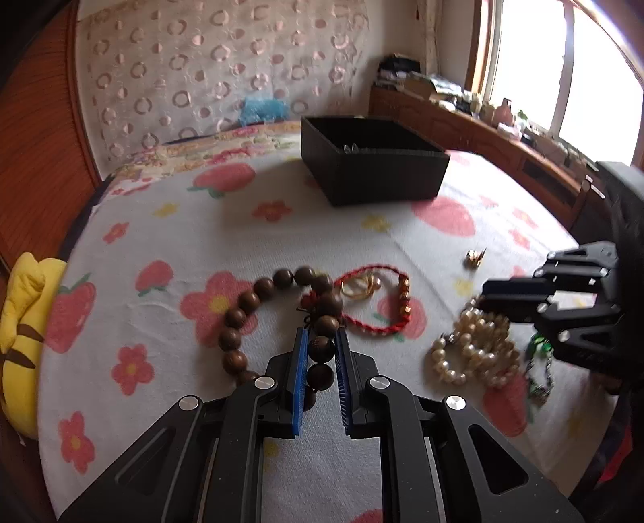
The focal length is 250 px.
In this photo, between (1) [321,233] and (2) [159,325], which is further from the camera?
(1) [321,233]

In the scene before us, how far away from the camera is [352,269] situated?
0.576 feet

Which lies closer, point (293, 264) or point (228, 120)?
point (293, 264)

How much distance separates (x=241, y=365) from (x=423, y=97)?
193.9cm

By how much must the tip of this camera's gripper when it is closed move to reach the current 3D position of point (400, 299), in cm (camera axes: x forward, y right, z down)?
(2.6, 5.2, -1.8)

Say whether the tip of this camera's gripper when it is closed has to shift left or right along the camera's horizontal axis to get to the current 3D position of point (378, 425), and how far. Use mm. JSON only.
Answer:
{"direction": "right", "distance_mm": 17}

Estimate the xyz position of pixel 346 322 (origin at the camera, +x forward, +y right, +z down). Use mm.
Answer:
(146, 15, 29)

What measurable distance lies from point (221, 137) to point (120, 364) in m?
1.31

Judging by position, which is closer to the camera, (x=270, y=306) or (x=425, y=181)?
(x=270, y=306)

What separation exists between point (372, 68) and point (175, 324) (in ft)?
7.94

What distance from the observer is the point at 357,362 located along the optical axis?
8.7 cm

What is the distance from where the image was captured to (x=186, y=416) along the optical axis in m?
0.05

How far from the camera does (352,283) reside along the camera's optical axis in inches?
6.56

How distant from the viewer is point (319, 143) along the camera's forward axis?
21.6 centimetres

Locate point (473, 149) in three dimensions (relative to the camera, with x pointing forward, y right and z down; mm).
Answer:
(1136, 900, -740)

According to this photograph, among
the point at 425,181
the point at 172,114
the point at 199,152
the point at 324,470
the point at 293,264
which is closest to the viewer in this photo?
the point at 324,470

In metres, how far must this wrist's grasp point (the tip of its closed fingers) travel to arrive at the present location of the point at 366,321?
0.03

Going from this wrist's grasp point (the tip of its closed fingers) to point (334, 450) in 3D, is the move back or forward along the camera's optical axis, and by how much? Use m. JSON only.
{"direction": "back", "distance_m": 0.033}

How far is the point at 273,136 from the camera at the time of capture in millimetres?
1104

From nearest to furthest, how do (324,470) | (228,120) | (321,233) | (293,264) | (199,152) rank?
1. (324,470)
2. (293,264)
3. (321,233)
4. (199,152)
5. (228,120)

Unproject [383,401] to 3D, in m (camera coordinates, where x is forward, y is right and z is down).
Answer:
(0.066, 0.019, 0.038)

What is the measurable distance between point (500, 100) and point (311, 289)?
2.21 m

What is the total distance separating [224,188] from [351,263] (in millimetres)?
166

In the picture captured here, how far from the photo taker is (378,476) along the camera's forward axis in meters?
0.09

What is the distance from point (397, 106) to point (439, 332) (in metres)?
2.06

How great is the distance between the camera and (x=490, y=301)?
144 millimetres

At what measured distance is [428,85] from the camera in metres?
1.22
